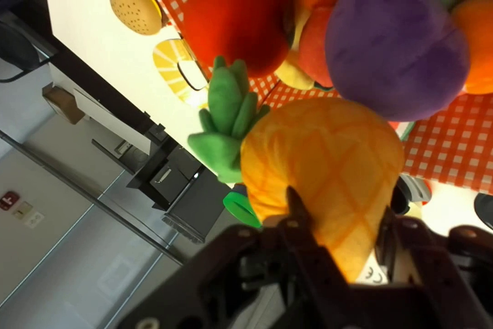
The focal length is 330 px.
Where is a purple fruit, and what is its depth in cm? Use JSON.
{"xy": [394, 60], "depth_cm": 15.1}
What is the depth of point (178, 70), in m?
0.309
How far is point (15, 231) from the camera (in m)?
2.281
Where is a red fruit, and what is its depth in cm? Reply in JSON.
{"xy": [243, 36], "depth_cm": 20.6}
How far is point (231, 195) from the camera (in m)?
0.552
